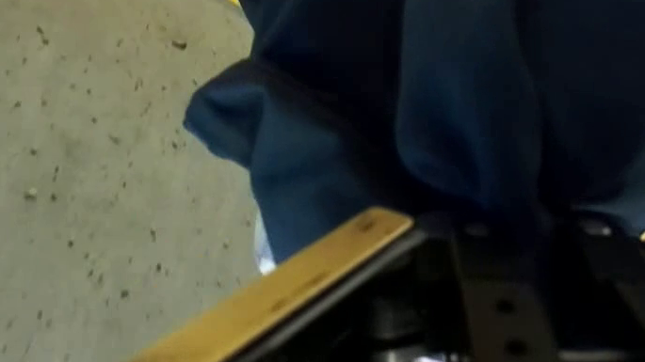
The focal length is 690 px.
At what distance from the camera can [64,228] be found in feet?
1.244

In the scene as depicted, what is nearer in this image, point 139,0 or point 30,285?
point 30,285

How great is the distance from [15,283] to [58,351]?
39mm

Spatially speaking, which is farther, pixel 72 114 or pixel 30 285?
pixel 72 114

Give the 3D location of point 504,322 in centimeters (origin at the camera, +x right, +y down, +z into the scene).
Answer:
(2.5, 1.9, 9.4)

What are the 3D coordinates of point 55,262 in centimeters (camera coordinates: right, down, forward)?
(-13.5, 4.1, 36.9)

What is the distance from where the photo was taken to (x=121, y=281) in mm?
390

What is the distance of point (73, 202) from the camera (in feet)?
1.270

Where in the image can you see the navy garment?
[534, 27]

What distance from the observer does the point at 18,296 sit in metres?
0.353

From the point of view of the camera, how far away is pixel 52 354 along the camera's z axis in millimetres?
354

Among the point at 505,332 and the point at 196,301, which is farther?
the point at 196,301

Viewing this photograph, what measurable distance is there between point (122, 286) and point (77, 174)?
0.066 meters

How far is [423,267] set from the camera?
0.404 ft

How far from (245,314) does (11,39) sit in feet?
1.134

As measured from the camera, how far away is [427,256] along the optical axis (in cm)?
12.3

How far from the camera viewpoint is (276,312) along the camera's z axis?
0.103 metres

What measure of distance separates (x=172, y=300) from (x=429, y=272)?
1.004ft
